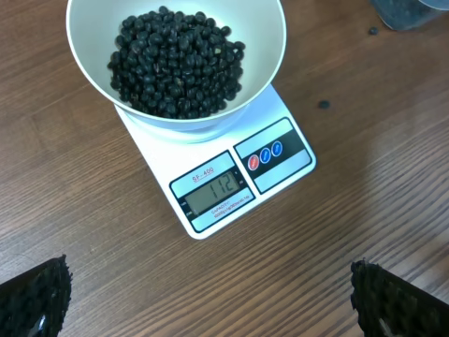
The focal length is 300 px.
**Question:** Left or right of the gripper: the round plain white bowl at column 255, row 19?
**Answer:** right

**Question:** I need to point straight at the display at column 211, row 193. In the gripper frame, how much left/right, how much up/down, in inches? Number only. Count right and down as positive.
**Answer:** -0.2, 3.0

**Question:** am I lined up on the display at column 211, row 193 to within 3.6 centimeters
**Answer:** No.

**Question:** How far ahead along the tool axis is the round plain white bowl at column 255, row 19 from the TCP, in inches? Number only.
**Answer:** 9.3

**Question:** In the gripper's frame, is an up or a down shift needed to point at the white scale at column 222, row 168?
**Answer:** down

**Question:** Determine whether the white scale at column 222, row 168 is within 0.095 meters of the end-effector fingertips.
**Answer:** No.

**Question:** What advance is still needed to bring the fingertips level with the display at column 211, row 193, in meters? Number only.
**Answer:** 0.181

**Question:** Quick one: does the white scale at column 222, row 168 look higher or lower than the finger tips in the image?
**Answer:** Higher.

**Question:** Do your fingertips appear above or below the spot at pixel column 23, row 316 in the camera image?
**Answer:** Above.

